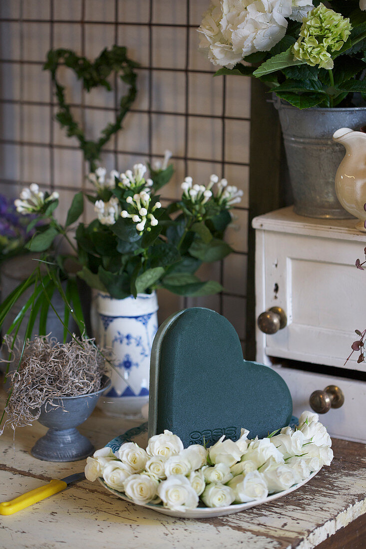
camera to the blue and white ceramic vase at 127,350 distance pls 173.7cm from the camera.
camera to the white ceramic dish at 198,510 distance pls 132.4cm from the camera.
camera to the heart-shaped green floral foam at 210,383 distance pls 143.9cm from the camera.
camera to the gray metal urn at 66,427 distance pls 155.4cm from the camera.
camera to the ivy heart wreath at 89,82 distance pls 198.8cm from the camera.
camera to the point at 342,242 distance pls 154.5cm from the camera.
